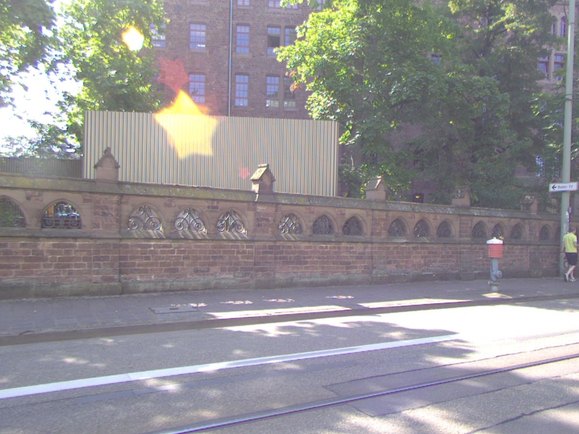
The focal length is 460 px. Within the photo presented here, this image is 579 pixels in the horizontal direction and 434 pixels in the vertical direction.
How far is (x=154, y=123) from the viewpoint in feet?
44.2

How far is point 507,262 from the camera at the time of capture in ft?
51.4

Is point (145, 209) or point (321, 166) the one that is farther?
point (321, 166)

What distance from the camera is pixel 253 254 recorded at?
1076 cm

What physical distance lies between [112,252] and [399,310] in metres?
5.84

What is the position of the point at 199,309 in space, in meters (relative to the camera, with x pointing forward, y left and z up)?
(7.98, 1.57, -1.55)

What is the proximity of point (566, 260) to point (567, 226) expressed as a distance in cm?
116

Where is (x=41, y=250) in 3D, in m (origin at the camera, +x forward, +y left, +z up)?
(8.71, 4.69, -0.61)

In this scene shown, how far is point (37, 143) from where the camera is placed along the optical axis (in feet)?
57.5

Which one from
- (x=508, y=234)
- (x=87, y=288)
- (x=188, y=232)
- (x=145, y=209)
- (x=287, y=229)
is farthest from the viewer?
(x=508, y=234)

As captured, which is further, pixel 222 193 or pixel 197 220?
pixel 197 220

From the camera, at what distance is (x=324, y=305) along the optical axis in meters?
8.94

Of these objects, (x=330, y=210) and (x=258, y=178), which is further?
(x=330, y=210)

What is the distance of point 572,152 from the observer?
69.5 feet

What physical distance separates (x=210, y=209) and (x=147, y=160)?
4.02 meters

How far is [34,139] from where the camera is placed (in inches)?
679

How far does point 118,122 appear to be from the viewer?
1332 centimetres

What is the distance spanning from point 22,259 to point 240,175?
6.44 meters

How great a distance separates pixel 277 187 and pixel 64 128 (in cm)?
1317

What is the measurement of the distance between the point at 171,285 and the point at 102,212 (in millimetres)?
2020

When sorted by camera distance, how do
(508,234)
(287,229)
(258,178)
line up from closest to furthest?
(258,178) < (287,229) < (508,234)

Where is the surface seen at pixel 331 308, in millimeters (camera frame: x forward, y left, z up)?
(8921, -808, -1707)

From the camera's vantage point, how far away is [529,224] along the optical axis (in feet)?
54.3
